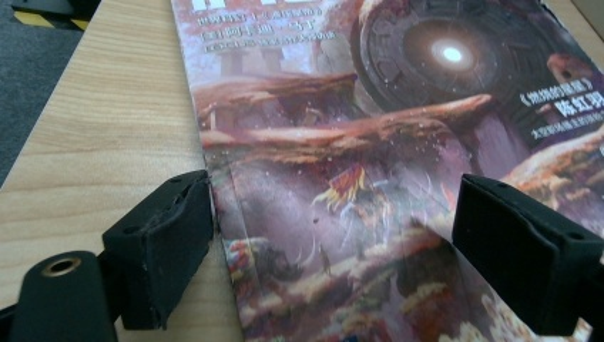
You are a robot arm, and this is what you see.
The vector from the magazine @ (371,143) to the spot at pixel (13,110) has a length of 0.936 m.
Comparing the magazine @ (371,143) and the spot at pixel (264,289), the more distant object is the magazine @ (371,143).
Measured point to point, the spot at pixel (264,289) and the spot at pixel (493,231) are 0.063 m apart.
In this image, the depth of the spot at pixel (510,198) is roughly 0.078 m.
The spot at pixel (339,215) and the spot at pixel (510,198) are 0.046 m apart.
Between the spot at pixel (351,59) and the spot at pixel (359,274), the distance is 0.096 m.
